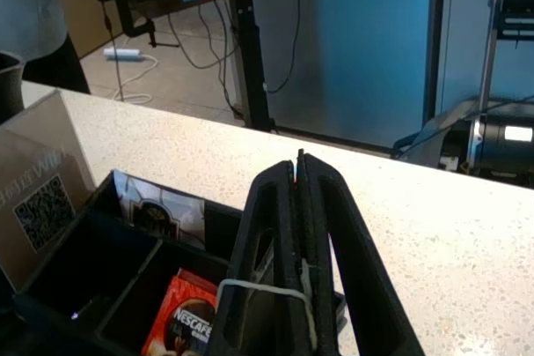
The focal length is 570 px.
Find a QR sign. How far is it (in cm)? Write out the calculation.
Position in the image: (47, 213)
Endpoints: (23, 231), (68, 196)
Size in the image = √((68 − 23)² + (231 − 196)²) = 57 px
True size ≈ 4.3 cm
Depth = focal length × true size / size in the image = 570 × 4.3 / 57 = 43.0 cm
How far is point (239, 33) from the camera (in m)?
1.426
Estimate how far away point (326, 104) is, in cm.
183.1
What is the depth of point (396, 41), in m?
1.566
